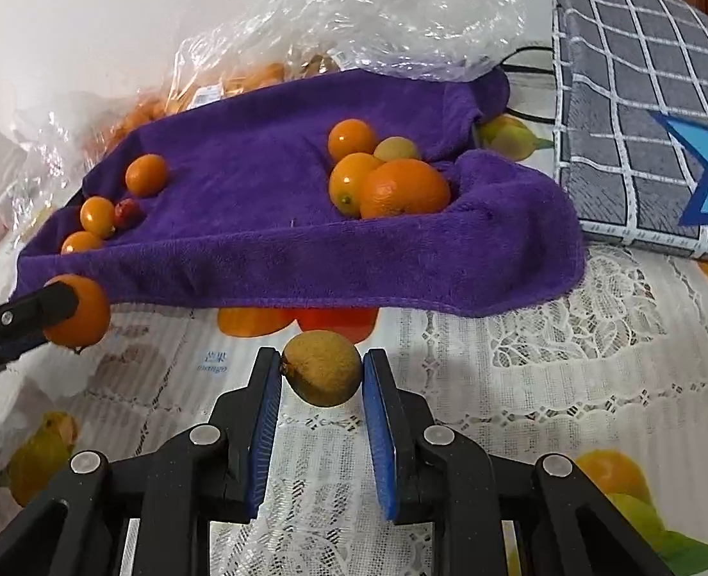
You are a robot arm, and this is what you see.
What's the camera's distance to the point at (350, 505)? (in inches)
5 inches.
Quick one: depth of the point at (305, 424)? (in inches)
6 inches.
Compared with the point at (656, 223), is the point at (136, 348) farther from the camera? (yes/no)
Yes.
Distance of the point at (656, 223) relative to the point at (473, 244)? (in inches)
4 inches.
Work out how far the point at (596, 346) is from the point at (650, 379). (in inches)
1 inch.
